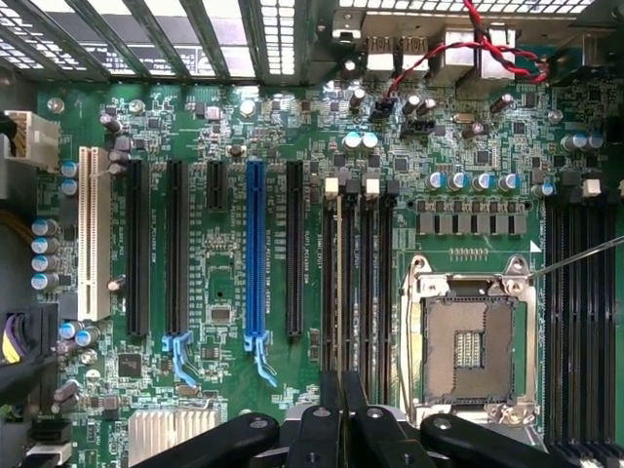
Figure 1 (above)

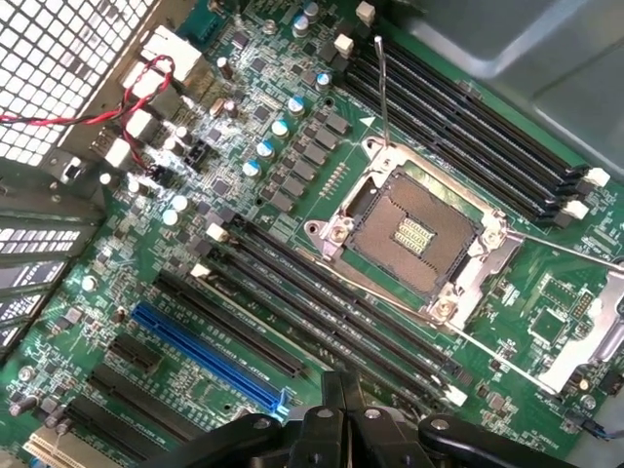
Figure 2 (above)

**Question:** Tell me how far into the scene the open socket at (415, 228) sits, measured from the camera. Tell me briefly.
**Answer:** The open socket at (415, 228) sits about 21.4 cm away.

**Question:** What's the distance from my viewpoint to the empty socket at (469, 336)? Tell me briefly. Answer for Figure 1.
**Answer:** I'd estimate 21.2 cm.

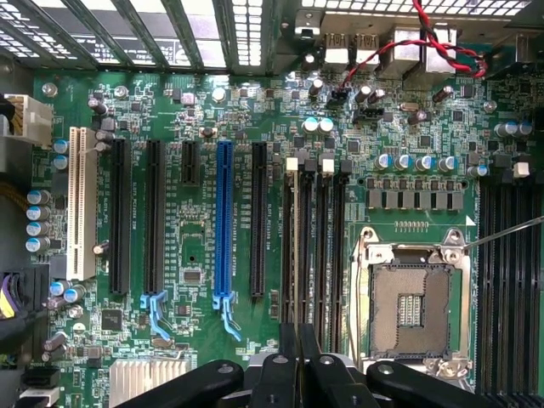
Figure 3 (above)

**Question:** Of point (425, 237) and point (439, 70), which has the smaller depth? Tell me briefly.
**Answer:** Point (439, 70) is the nearer one.

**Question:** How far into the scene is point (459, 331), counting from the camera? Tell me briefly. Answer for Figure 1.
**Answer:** The depth is 21.2 cm.

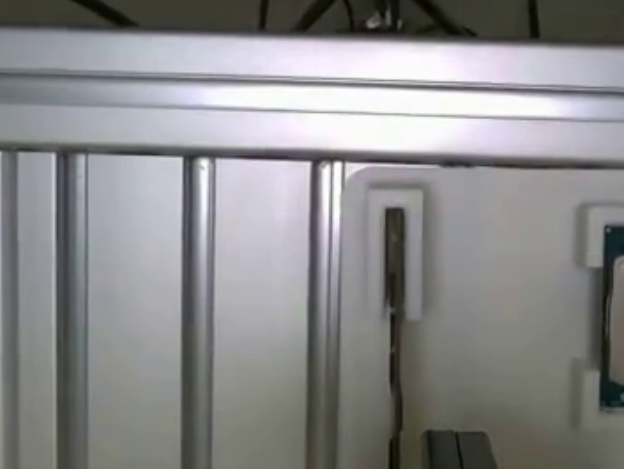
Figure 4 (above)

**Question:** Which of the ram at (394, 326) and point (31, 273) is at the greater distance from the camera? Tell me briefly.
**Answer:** I think point (31, 273).

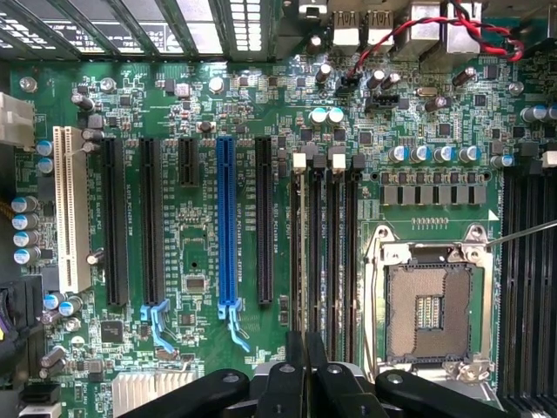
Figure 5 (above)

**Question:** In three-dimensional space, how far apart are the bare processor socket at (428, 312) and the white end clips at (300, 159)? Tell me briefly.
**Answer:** Around 11.8 cm, point to point.

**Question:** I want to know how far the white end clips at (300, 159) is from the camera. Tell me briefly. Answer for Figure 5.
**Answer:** I'd estimate 18.0 cm.

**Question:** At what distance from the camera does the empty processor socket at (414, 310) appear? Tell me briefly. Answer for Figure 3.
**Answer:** 21.0 cm.

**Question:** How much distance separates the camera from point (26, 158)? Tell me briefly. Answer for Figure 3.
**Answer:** About 19.6 cm from the camera.

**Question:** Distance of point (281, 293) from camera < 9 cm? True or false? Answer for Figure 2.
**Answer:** false

